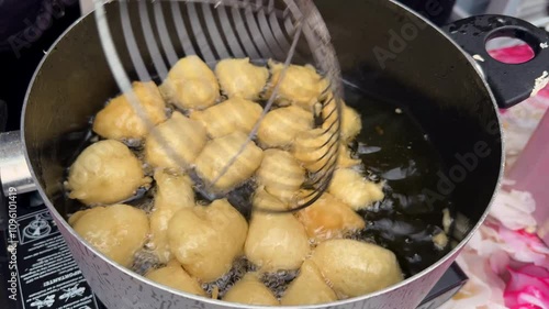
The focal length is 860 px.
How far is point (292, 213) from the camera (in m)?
0.501
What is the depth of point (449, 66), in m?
0.529
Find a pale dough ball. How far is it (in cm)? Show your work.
Location: (356, 266)
Opposite edges: (311, 257), (402, 276)
Size in the image = √((402 - 311)² + (276 - 257)²) = 93 px
Physical size ≈ 5.2 cm
Depth = focal length × physical size / size in the image = 860 × 5.2 / 93 = 48.1 cm
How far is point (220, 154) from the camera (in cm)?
51.2
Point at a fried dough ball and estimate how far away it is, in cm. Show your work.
Location: (167, 208)
Opposite edges: (159, 261), (176, 174)
Size in the image = √((176 - 159)² + (261 - 174)²) = 89 px
Physical size ≈ 5.0 cm
Depth = focal length × physical size / size in the image = 860 × 5.0 / 89 = 48.3 cm
